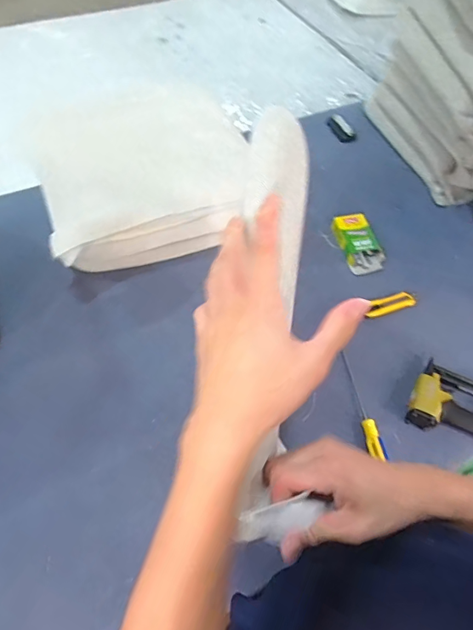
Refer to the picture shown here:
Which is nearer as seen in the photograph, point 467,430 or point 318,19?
point 467,430

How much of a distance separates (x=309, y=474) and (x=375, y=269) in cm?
71.9

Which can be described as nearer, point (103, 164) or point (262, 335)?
point (262, 335)

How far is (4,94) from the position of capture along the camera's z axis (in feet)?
4.729

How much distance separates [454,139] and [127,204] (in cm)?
77.9

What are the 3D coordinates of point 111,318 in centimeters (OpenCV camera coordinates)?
(-25.8, 0.6, 90.0)

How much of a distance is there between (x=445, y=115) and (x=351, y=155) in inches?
10.01

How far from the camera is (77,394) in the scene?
2.692 ft

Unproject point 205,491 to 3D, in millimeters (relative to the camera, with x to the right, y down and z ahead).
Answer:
(-19, 112, 282)

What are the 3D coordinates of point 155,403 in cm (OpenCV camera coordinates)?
(-15.1, 16.7, 82.7)

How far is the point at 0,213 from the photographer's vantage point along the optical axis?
1004mm

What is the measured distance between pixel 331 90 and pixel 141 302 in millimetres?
1242

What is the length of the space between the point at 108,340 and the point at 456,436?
689 mm

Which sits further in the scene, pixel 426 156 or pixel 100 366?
pixel 426 156

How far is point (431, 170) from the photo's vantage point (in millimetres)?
1116

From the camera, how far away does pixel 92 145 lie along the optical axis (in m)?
0.881

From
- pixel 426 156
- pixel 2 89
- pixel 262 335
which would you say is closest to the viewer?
pixel 262 335

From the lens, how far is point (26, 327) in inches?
34.18

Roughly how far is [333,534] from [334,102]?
5.139ft

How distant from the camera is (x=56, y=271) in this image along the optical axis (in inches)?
36.79

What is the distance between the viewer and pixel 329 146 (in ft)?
3.959

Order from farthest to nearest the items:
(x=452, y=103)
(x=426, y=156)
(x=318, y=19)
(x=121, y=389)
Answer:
(x=318, y=19) > (x=426, y=156) > (x=452, y=103) > (x=121, y=389)

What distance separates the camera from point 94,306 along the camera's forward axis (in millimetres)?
909
